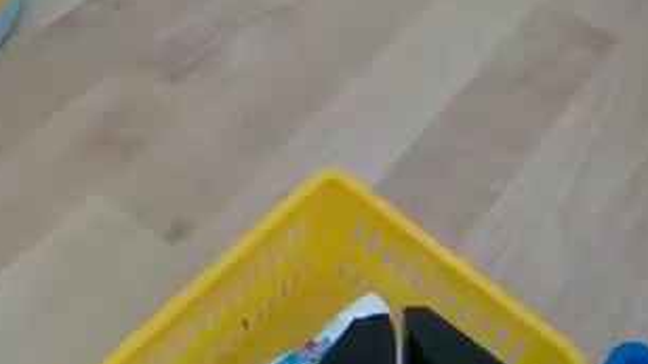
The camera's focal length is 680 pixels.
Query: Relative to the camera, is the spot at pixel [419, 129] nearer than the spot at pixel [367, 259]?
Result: no
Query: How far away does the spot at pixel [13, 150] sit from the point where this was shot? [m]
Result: 0.314 metres
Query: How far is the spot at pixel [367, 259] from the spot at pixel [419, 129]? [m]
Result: 0.097 metres
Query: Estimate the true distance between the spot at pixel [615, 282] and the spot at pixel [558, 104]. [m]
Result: 0.102 metres
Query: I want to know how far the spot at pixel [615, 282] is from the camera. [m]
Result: 0.295 metres
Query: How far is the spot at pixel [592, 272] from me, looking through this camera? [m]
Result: 0.298 metres
